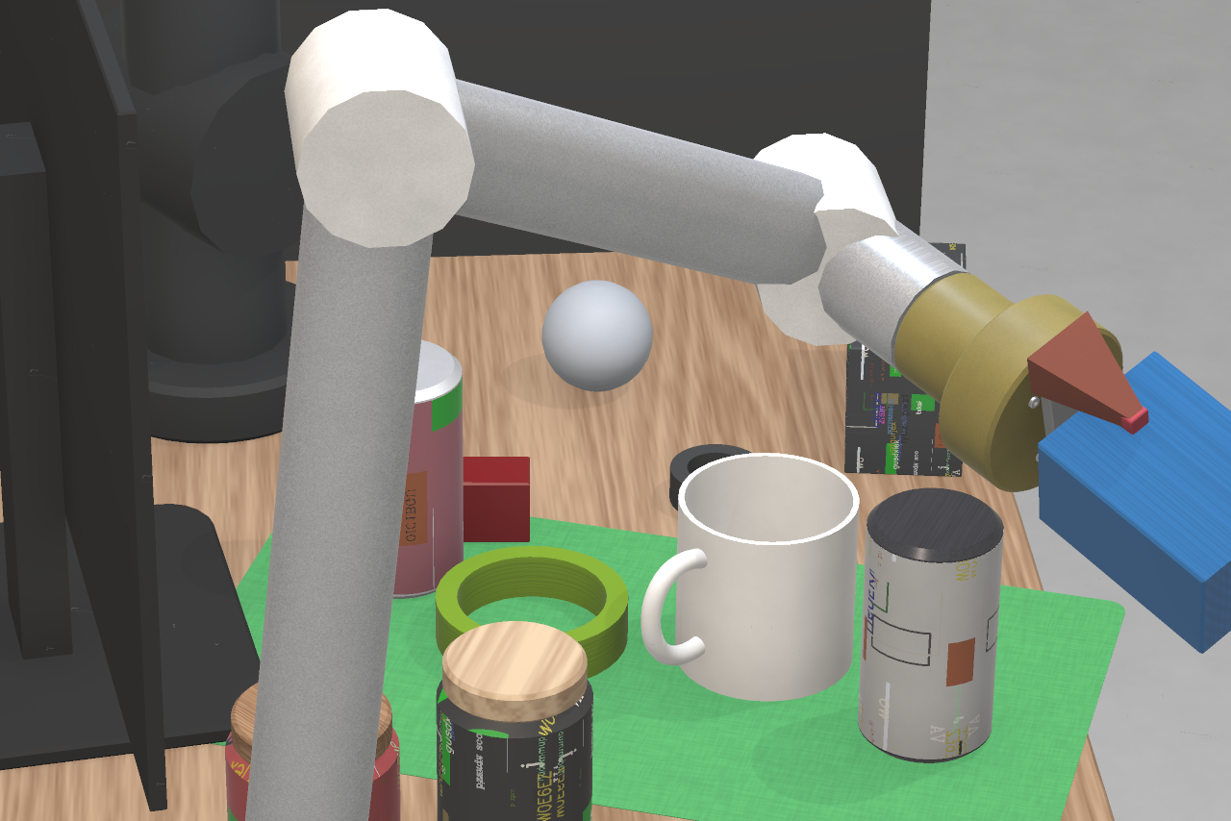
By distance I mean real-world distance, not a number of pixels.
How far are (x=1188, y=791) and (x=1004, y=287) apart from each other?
2.902 feet

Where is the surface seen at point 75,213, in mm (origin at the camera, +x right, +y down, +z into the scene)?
(-244, -89, 2078)

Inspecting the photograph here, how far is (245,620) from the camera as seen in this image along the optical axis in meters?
2.334

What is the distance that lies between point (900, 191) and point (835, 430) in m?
0.358

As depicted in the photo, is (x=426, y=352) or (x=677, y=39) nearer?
(x=426, y=352)

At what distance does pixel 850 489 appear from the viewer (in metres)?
2.292

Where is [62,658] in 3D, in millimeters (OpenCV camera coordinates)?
(-276, 124, 2299)

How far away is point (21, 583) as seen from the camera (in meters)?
2.275

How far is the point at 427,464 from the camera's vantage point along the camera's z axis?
2.330m

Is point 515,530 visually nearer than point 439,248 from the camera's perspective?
Yes

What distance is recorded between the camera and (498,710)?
2030 millimetres

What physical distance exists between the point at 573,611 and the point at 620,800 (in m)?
0.172

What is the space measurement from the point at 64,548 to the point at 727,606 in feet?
1.078

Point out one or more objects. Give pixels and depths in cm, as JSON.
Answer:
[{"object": "block", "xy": [496, 499], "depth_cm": 240.5}, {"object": "ball", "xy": [597, 335], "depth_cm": 252.3}]

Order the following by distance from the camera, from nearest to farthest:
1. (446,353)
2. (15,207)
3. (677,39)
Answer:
(15,207) < (446,353) < (677,39)

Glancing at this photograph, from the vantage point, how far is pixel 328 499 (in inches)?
68.58

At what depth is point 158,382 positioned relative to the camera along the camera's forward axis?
2495mm

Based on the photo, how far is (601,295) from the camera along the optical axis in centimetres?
253.2
